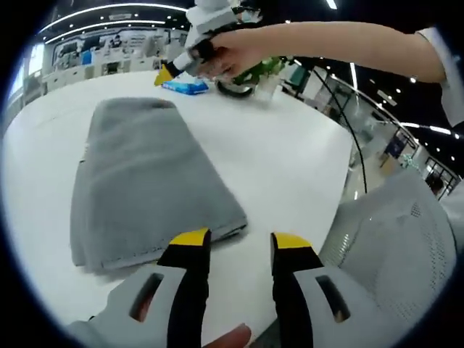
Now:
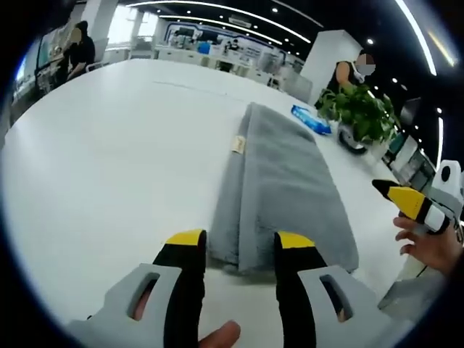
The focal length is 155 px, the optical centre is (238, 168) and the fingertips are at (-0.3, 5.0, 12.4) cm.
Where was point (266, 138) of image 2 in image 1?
[109, 132]
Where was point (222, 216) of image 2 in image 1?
[76, 225]
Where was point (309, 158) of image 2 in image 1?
[163, 126]
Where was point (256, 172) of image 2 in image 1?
[91, 173]
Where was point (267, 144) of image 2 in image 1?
[109, 138]
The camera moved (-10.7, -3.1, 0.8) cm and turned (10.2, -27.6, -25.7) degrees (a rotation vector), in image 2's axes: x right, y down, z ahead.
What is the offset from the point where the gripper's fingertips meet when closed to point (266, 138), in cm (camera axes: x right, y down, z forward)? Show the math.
Same point in image 1: (109, 132)
Lens distortion: too large to triangulate
Estimated depth: about 23.8 cm
Right of the camera: about 4.4 cm
Down from the camera: about -4.8 cm
Offset = (right, down, depth) - fingertips = (4.4, -4.8, 23.8) - (-0.3, 5.0, 12.4) = (4.7, -9.8, 11.4) cm
Between the fingers? no
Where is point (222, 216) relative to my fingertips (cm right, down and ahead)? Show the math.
Same point in image 1: (76, 225)
Lens distortion: too large to triangulate
Estimated depth: about 13.1 cm
Right of the camera: about -1.4 cm
Down from the camera: about 4.2 cm
Offset = (right, down, depth) - fingertips = (-1.4, 4.2, 13.1) - (-0.3, 5.0, 12.4) = (-1.1, -0.8, 0.7) cm
Between the fingers? maybe
